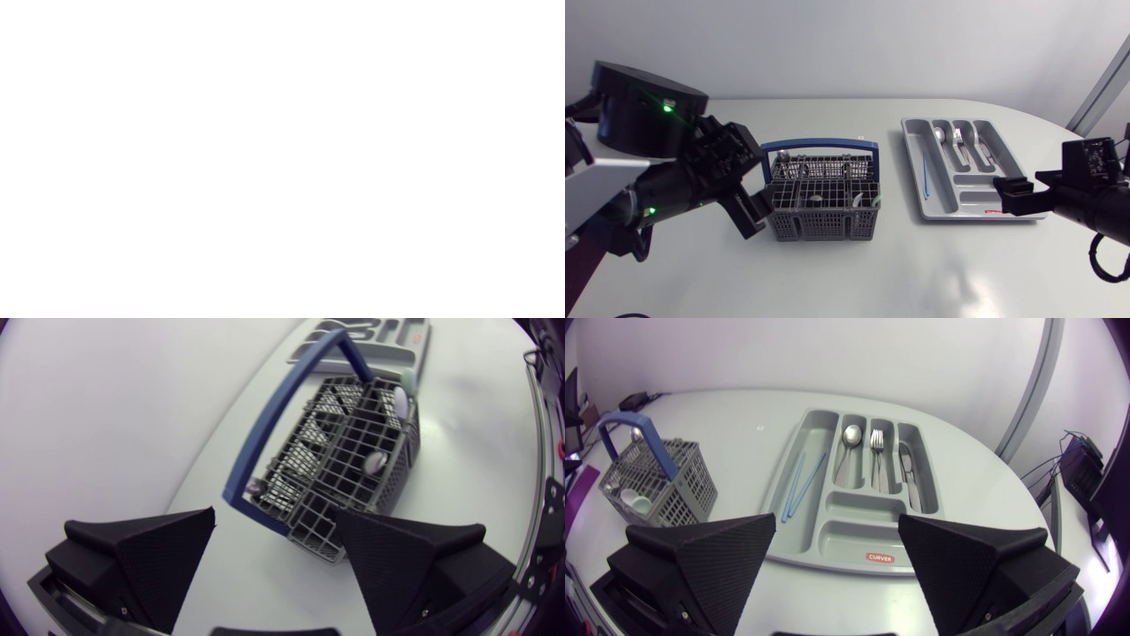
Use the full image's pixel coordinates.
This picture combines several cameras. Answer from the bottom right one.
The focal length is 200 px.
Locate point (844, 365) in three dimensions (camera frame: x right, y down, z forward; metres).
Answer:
(0.017, -0.345, 0.622)

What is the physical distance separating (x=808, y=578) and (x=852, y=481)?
0.673ft

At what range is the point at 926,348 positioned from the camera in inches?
21.28

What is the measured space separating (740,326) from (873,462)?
2.151 ft

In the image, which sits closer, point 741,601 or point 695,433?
point 741,601

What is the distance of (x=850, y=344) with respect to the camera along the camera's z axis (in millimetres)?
570

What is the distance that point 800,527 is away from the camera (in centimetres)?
30.7

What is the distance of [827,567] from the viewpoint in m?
0.239

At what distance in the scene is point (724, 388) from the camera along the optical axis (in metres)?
0.699

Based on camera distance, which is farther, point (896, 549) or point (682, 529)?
point (896, 549)

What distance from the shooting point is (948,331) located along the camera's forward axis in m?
0.478

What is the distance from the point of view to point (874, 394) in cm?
68.6

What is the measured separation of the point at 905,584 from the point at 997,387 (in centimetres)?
79.2

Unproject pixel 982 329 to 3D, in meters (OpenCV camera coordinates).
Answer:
(0.494, -0.477, 0.436)

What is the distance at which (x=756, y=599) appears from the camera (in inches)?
8.37

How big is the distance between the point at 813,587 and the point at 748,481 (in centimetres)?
23.7

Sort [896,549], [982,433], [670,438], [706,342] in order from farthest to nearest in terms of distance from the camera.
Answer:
[982,433], [706,342], [670,438], [896,549]
